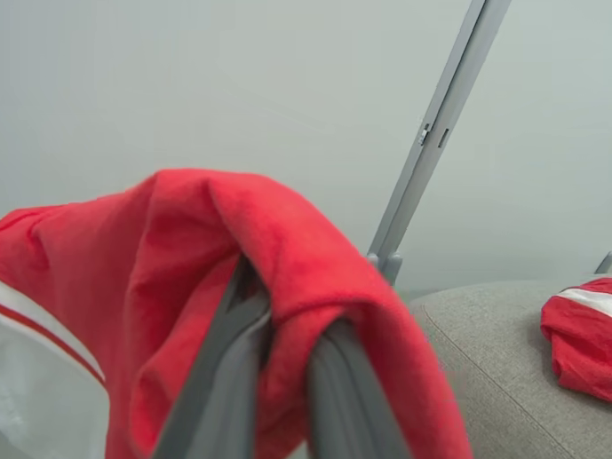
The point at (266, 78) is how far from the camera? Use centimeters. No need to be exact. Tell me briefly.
Looking through the camera, the point at (266, 78) is about 55 cm away.
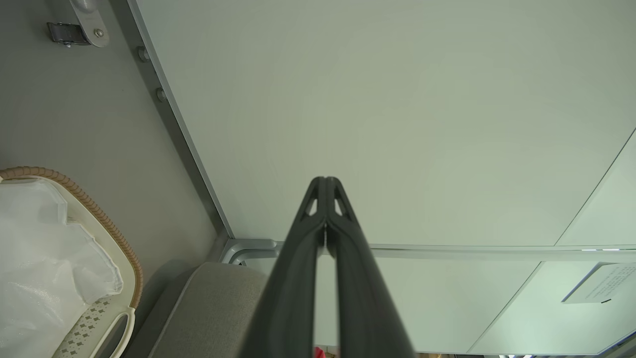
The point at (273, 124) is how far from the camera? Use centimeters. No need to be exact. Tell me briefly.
Looking through the camera, the point at (273, 124) is about 62 cm away.
